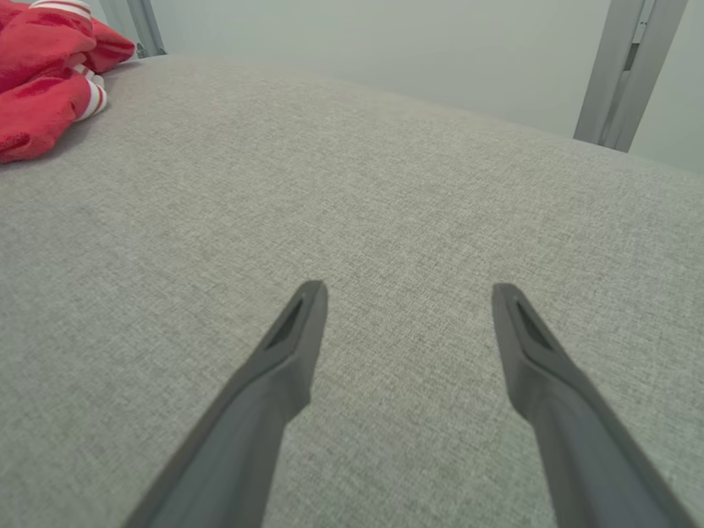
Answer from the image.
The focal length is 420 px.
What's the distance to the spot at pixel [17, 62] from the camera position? 0.298 m
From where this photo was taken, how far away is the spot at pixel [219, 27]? 0.866 m
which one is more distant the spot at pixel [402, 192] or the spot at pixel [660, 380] the spot at pixel [402, 192]
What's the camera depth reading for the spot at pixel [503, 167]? 0.246 m
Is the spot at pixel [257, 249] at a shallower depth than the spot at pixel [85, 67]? yes
